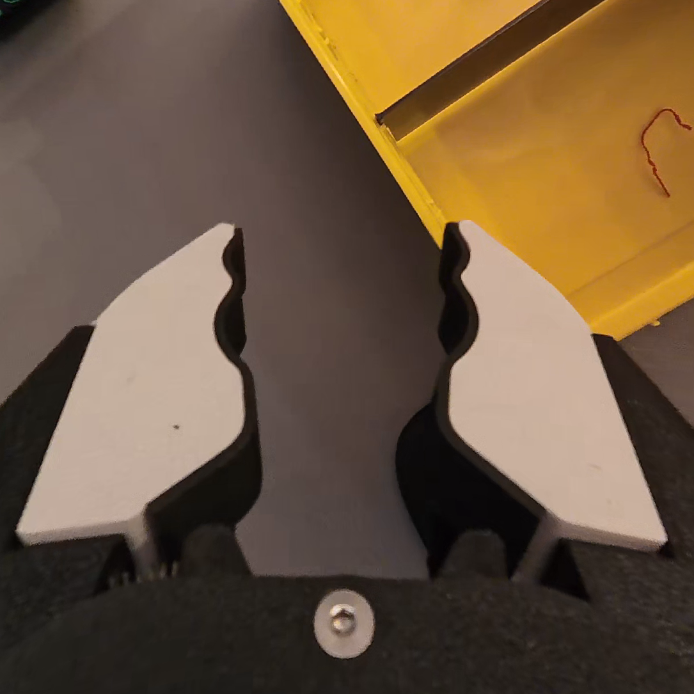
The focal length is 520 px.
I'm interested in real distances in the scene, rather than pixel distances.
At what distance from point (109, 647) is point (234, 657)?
1.2 cm

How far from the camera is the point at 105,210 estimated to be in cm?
32.7

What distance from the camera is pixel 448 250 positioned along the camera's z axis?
0.402 ft

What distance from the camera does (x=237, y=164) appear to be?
0.31 m

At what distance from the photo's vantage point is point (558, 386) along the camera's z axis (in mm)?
83

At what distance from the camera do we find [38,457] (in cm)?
7.2

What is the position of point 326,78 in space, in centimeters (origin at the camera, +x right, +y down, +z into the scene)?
(-1.2, -16.4, 28.9)

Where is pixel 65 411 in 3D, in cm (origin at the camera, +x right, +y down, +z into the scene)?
(-4.1, 0.8, 7.8)

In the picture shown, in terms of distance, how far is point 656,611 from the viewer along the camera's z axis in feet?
0.20

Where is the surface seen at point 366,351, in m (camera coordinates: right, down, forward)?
(0.012, -0.001, 0.322)

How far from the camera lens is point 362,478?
13.36 inches

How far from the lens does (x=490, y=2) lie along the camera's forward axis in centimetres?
26.6

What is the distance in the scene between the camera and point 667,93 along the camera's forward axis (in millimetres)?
264
